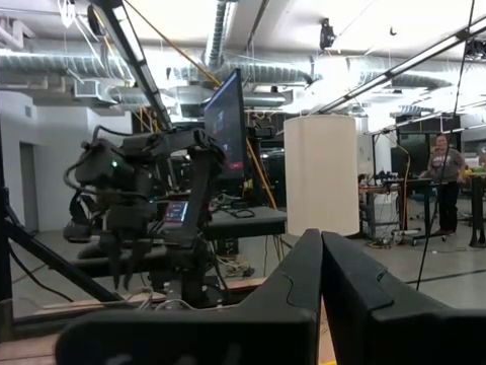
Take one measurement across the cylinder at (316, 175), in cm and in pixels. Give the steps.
True size ≈ 14.3 cm
Edges: (286, 176), (357, 174)
Apparent size = √((357 - 286)² + (176 - 174)²) = 71 px
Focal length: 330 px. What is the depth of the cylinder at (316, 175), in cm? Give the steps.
Depth = focal length · true size / apparent size = 330 · 14.3 / 71 = 66.5 cm
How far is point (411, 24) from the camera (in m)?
3.69
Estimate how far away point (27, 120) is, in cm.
457.6
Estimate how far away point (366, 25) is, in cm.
370.3
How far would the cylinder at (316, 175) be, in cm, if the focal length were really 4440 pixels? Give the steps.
Depth = focal length · true size / apparent size = 4440 · 14.3 / 71 = 894.3 cm
